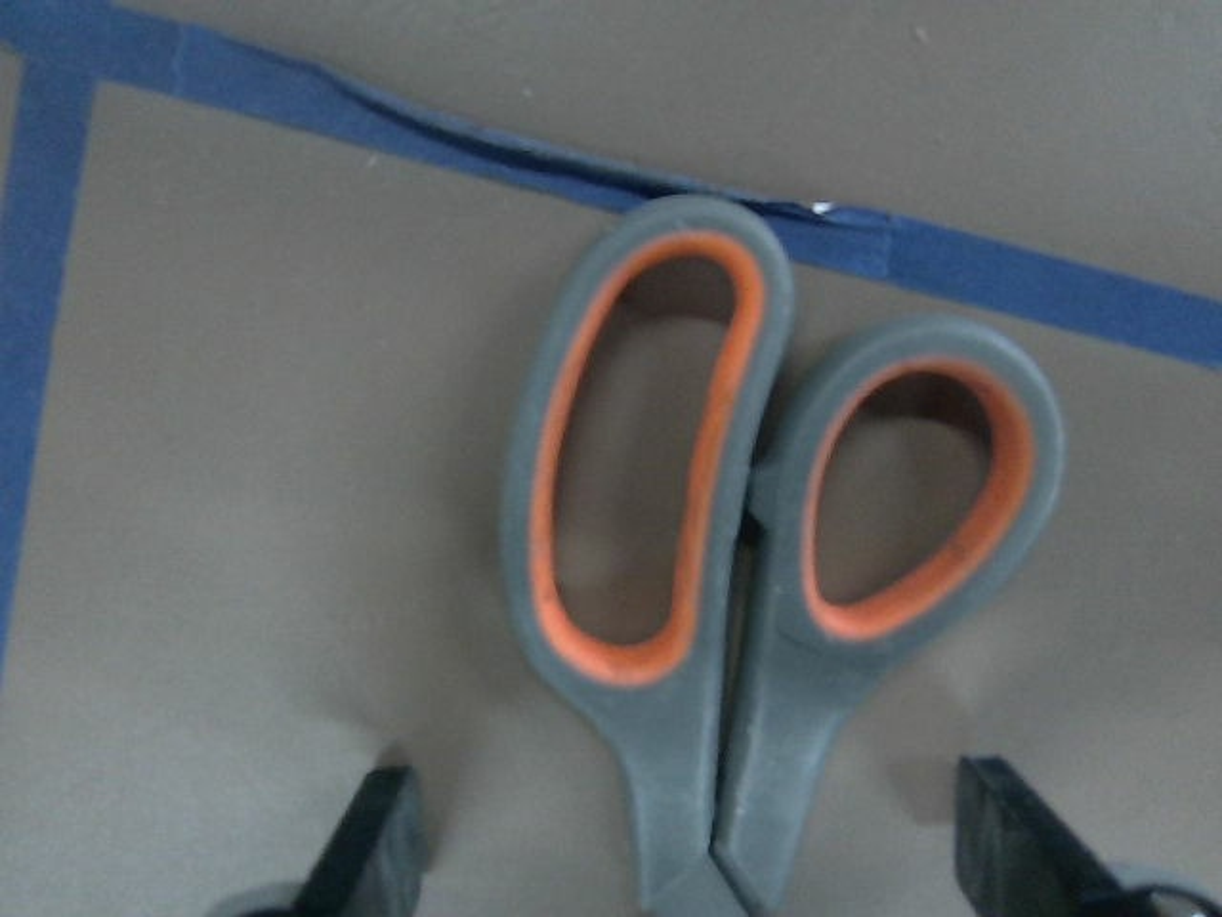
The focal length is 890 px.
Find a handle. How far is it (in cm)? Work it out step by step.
Pixel: (652, 692)
Opposite edges: (502, 524), (730, 560)
Size in pixels = √((730 - 502)² + (560 - 524)²) = 231 px
Physical size ≈ 3.5 cm
Depth = focal length · physical size / size in pixels = 890 · 3.5 / 231 = 13.5 cm
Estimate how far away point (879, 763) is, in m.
0.144
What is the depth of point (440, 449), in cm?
13.2
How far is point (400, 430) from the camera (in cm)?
13.2
